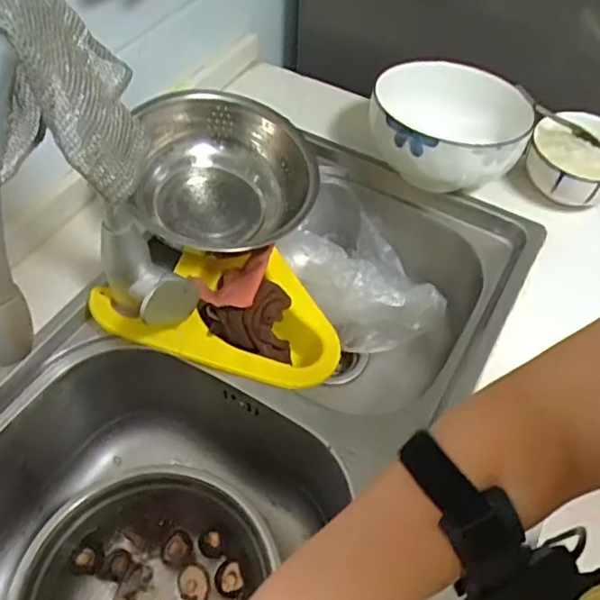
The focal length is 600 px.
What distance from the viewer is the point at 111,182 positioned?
34.7 centimetres

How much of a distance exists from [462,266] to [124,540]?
51.1 cm

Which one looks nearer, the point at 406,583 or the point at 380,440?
the point at 406,583

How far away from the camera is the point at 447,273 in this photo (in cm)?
78.4

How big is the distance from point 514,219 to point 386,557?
20.40 inches

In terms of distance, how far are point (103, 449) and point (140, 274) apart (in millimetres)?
236

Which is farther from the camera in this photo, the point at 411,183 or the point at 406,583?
the point at 411,183

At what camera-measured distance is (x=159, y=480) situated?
632 mm

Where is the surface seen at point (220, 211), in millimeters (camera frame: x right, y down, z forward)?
(-95, -106, 712)

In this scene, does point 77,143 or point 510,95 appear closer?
point 77,143

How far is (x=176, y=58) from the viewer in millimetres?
870

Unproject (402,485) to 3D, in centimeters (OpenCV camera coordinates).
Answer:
(5.1, 9.2, 29.6)

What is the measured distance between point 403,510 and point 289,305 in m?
0.379

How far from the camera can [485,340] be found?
65.5 cm

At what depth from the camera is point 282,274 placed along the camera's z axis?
668 millimetres

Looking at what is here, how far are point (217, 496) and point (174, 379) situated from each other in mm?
133

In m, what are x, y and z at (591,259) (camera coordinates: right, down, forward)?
(0.344, -0.047, 0.706)

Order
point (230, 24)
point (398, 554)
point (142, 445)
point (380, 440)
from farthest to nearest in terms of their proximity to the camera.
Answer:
point (230, 24) > point (142, 445) > point (380, 440) > point (398, 554)

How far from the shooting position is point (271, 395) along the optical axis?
23.24 inches

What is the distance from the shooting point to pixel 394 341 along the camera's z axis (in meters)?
0.769

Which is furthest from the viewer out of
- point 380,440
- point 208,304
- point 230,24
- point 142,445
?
point 230,24

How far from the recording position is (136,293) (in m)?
0.586

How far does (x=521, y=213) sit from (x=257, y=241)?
12.76 inches
